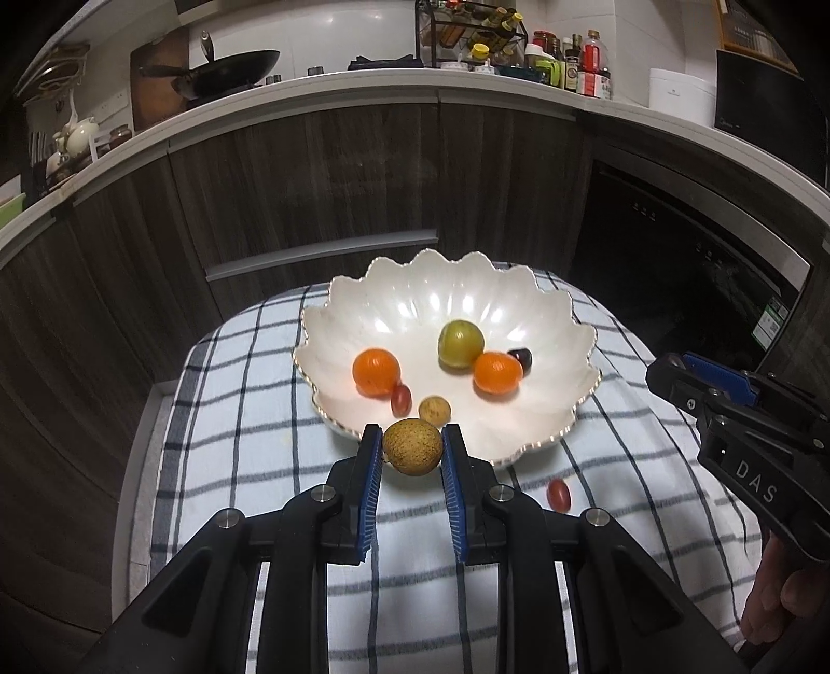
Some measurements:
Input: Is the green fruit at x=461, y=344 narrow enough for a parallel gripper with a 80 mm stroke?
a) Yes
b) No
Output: a
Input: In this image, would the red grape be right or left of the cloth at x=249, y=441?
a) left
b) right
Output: b
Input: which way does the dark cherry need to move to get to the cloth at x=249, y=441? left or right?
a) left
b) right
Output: a
